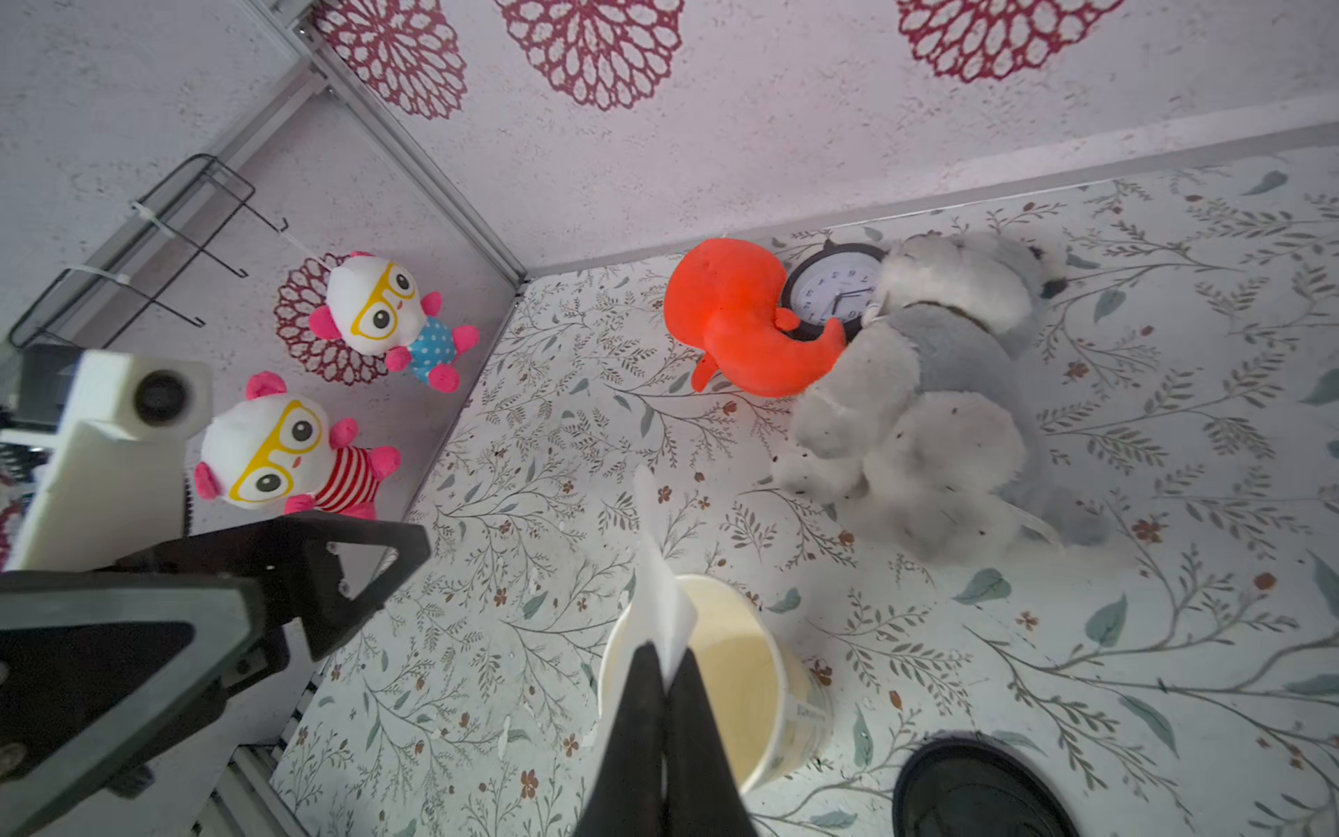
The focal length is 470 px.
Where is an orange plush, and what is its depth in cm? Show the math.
Position in the image: (722, 294)
Edges: (692, 377), (783, 287)
Apparent span = √((783 - 692)² + (377 - 287)²) = 128 px
Real span ≈ 12.1 cm
Distance = focal length × real span / apparent span = 470 × 12.1 / 128 = 44.4 cm
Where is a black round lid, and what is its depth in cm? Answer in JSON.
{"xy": [964, 792], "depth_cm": 25.6}
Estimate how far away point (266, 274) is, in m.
0.573
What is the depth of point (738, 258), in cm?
45.1
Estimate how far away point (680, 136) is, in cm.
56.1
